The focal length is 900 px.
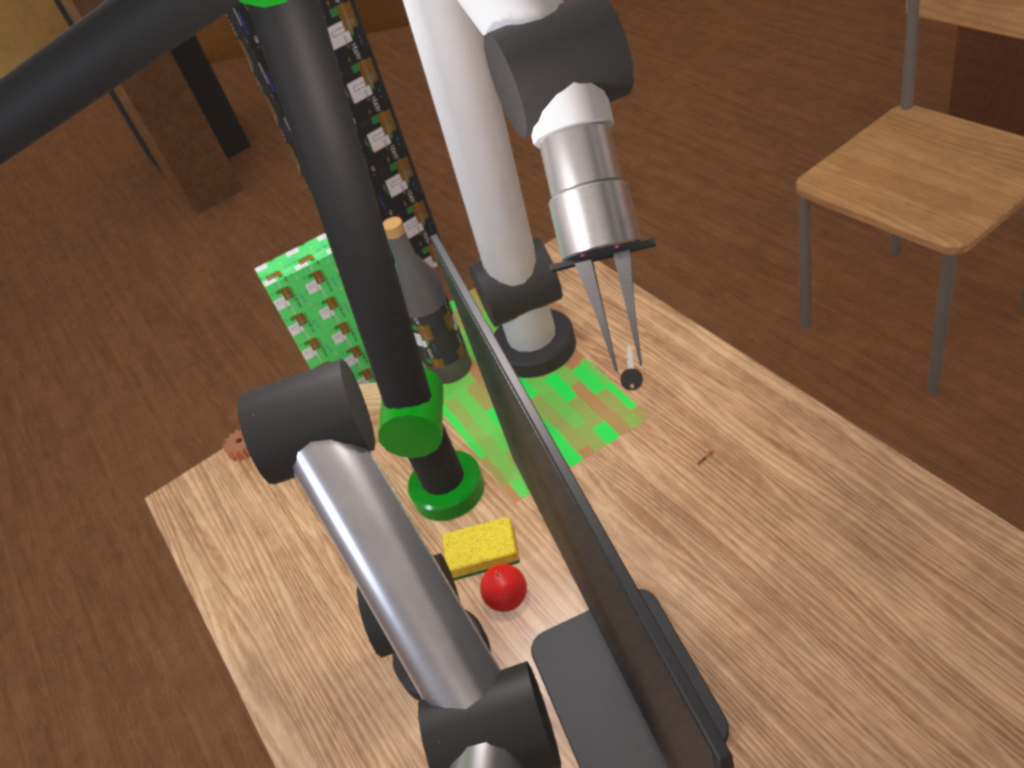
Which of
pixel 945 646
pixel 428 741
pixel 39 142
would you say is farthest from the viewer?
pixel 39 142

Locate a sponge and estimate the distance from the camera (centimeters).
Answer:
[480, 548], 120.7 centimeters

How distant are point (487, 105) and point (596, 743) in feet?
2.486

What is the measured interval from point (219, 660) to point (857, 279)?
1.949 m

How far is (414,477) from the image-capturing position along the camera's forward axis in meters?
1.313

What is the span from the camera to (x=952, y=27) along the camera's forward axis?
3294mm

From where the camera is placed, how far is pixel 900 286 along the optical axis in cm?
245.2

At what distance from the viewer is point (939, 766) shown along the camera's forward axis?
0.916 metres

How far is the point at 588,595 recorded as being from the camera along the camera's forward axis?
0.920 meters

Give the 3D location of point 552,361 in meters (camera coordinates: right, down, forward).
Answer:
(0.064, -0.036, 1.427)

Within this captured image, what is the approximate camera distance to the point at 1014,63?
2.461 meters

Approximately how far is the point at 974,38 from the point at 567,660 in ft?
7.008

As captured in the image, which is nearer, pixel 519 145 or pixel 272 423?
pixel 272 423

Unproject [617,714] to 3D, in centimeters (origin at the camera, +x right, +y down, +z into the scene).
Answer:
(12.0, 37.6, 102.2)

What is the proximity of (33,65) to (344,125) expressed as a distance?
305 mm

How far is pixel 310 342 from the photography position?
4.622 ft

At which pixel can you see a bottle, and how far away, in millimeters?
[428,309], 1375 millimeters

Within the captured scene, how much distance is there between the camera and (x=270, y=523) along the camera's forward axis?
1.366 metres

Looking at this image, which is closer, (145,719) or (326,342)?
(326,342)
